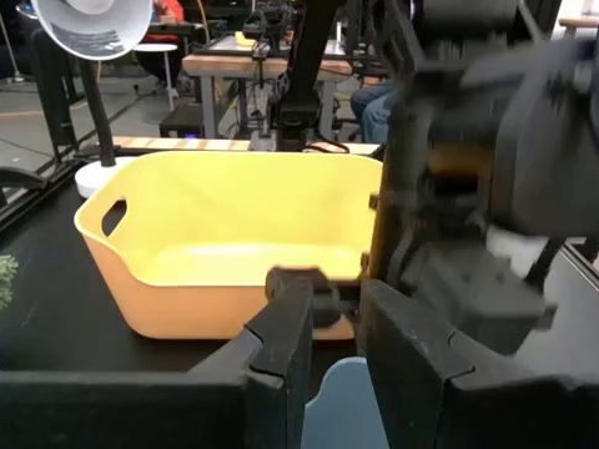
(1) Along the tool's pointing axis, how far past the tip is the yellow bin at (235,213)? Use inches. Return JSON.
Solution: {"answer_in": 15.3}
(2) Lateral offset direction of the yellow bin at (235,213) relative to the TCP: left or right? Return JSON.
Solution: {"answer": "left"}
